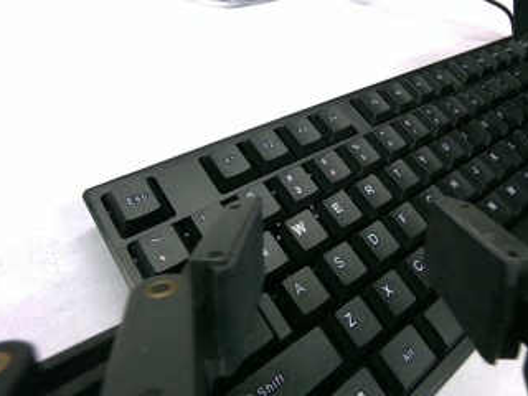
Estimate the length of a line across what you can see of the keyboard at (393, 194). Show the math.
Real size ≈ 13.8 cm
Edge pixels: (357, 92), (456, 368)
Apparent size = sqrt((456 - 357)^2 + (368 - 92)^2) = 293 px
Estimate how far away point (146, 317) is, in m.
0.059
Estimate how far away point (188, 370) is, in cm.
4.9
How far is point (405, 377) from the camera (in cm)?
12.1
